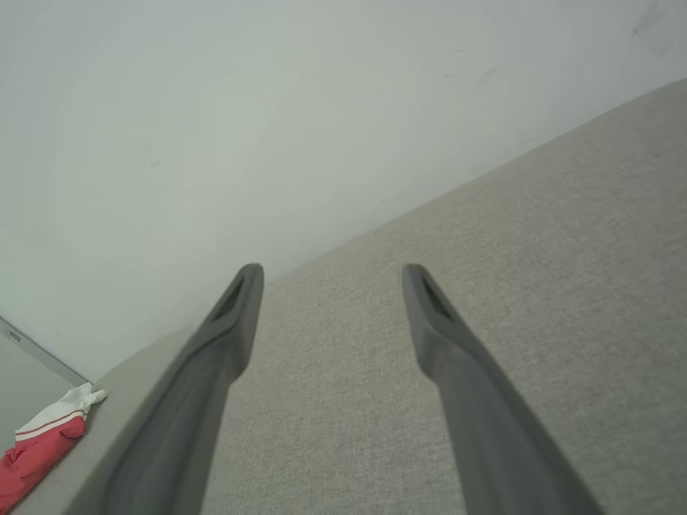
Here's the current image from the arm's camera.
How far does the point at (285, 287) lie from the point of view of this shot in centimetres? 48.1 cm
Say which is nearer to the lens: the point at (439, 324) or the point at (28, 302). the point at (439, 324)
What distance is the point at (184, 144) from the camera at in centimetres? 59.9 cm
